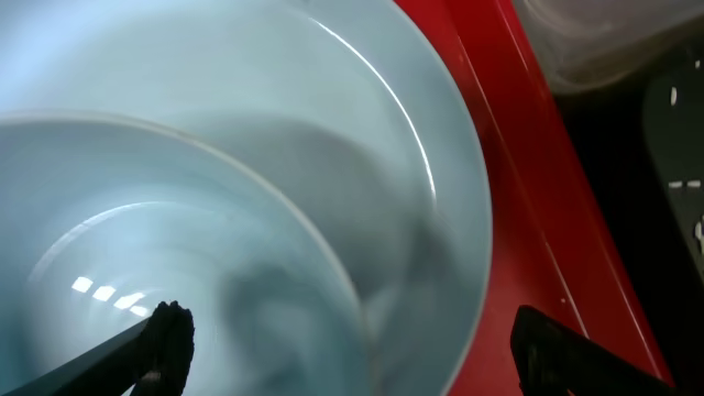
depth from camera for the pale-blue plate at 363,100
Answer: approximately 4.8 in
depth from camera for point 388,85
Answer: approximately 4.7 in
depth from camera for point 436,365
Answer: approximately 4.2 in
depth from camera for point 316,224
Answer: approximately 4.8 in
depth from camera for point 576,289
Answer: approximately 5.2 in
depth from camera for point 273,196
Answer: approximately 4.7 in
